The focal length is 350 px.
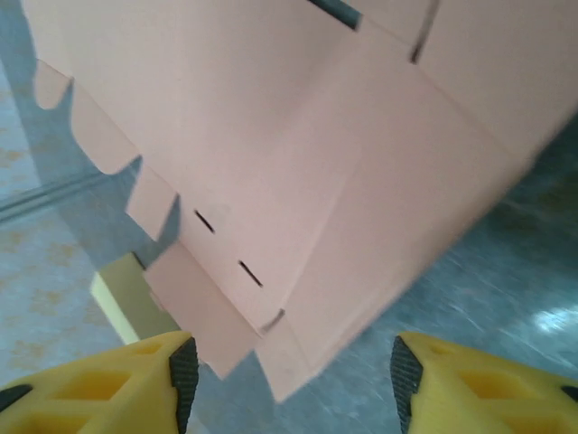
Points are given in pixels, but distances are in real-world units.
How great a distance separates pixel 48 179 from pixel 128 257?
316mm

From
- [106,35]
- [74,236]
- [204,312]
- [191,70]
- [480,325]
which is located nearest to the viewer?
[480,325]

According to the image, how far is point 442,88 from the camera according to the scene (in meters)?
0.089

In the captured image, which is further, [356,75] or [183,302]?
[183,302]

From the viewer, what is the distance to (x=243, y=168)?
0.548ft

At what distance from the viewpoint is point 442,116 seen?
92 mm

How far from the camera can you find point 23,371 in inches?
23.42

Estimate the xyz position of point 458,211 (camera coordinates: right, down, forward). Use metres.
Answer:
(0.048, -0.001, 0.101)

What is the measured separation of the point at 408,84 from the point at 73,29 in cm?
24.0

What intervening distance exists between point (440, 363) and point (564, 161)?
0.052 m

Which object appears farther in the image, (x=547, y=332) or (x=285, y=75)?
(x=285, y=75)

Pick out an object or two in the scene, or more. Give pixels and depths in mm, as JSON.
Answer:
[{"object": "card", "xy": [280, 357], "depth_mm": 227}]

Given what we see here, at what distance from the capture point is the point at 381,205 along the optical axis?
11.9cm

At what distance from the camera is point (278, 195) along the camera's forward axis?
15.7 cm

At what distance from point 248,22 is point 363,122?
2.20 inches

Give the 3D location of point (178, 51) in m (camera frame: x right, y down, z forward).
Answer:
(-0.052, -0.075, 0.161)

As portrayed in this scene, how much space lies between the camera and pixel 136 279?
0.381 meters

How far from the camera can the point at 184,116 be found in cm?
18.2
